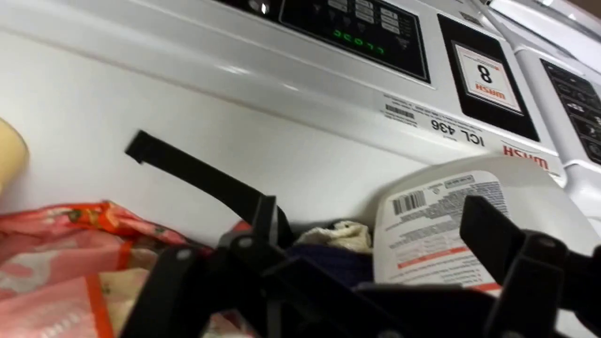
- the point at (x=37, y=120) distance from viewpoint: 13.3 inches.
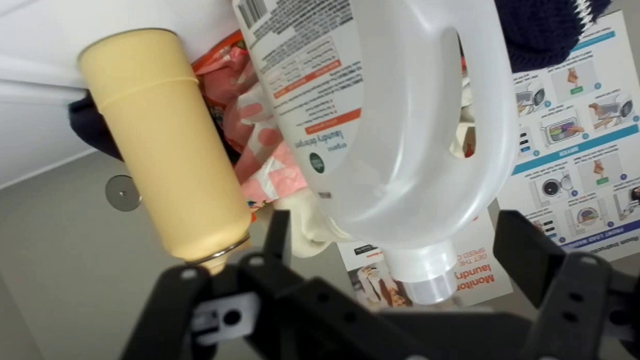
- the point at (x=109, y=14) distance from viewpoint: 11.5 inches.
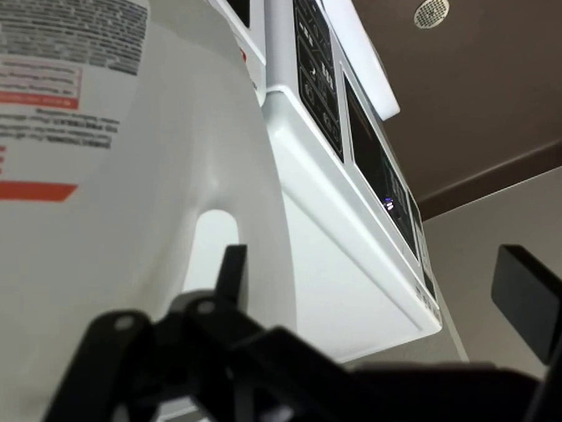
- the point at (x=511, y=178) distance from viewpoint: 102.2 inches.
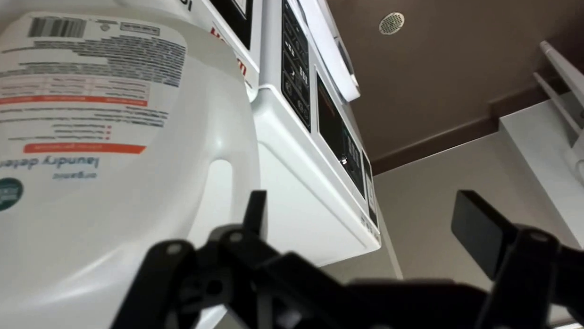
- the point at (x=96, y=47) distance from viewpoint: 8.8 inches.
